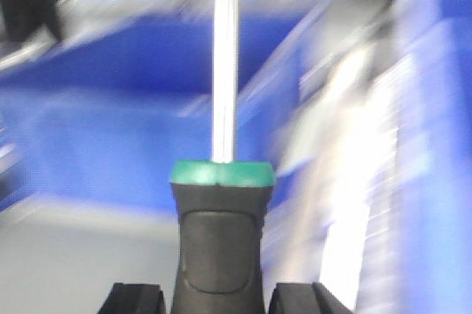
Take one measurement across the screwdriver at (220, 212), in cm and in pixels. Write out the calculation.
Actual size ≈ 2.0 cm
Edge pixels: (178, 212), (265, 213)
Size in the image = √((265 − 178)² + (213 − 212)²) = 87 px
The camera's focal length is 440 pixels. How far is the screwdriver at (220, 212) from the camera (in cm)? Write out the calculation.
Distance from the camera = focal length × actual size ÷ size in the image = 440 × 2.0 ÷ 87 = 10.1 cm
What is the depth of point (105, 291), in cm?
43.4
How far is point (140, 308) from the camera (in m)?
0.100
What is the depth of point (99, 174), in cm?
54.3
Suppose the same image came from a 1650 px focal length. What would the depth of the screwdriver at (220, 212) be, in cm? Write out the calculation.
Distance from the camera = focal length × actual size ÷ size in the image = 1650 × 2.0 ÷ 87 = 37.9 cm
